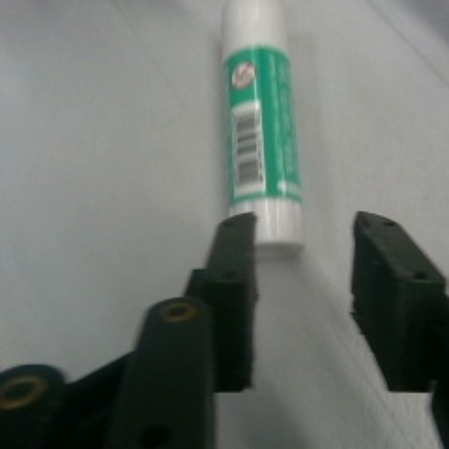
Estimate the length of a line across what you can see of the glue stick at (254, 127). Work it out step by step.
True span ≈ 2.3 cm
Opposite edges: (227, 129), (295, 126)
Span in the image = √((295 − 227)² + (129 − 126)²) = 68 px
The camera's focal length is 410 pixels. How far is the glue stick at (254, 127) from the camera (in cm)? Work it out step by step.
Distance from the camera = focal length × true span ÷ span in the image = 410 × 2.3 ÷ 68 = 13.9 cm
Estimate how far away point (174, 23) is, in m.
0.180
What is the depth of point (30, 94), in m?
0.177
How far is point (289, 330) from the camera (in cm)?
14.2
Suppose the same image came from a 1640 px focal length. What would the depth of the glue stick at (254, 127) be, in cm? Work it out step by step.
Distance from the camera = focal length × true span ÷ span in the image = 1640 × 2.3 ÷ 68 = 55.5 cm
